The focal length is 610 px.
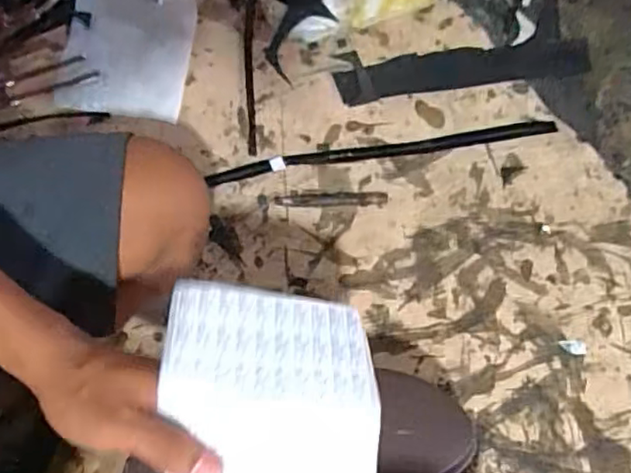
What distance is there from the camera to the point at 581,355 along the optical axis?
53.2 cm

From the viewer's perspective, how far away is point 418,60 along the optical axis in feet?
2.084

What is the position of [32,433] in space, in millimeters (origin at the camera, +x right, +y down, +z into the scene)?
(-246, 173, 510)

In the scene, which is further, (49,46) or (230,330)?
(49,46)

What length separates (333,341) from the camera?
36.4 cm

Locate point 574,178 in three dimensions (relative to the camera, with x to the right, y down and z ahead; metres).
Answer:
(0.245, -0.050, 0.586)

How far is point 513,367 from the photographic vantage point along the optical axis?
0.531 m

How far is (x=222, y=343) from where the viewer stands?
1.133 feet

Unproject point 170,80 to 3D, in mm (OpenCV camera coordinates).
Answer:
(-141, -147, 629)

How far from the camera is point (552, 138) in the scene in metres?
0.601

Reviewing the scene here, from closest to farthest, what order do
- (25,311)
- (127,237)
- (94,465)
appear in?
(25,311) < (127,237) < (94,465)

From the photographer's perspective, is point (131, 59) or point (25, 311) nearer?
point (25, 311)

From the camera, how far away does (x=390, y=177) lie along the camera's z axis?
59.2 centimetres

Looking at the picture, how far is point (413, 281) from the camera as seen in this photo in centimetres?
55.8

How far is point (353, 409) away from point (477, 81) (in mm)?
403

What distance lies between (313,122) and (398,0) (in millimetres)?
135

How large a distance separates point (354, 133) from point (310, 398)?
0.333 metres

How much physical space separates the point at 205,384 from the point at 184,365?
1.6cm

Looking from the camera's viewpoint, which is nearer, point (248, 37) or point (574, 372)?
point (574, 372)

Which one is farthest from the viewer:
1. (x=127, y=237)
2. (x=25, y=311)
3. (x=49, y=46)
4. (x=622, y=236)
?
(x=49, y=46)

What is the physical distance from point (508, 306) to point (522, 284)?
2.4cm

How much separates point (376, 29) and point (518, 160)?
0.630 ft

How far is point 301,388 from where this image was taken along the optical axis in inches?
13.32
